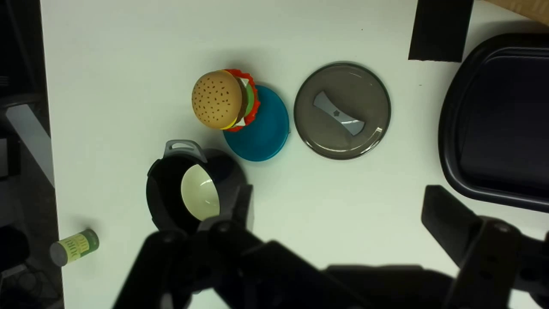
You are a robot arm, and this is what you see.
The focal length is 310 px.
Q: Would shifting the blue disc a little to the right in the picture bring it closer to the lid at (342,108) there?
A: yes
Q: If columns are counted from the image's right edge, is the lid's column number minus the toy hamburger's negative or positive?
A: negative
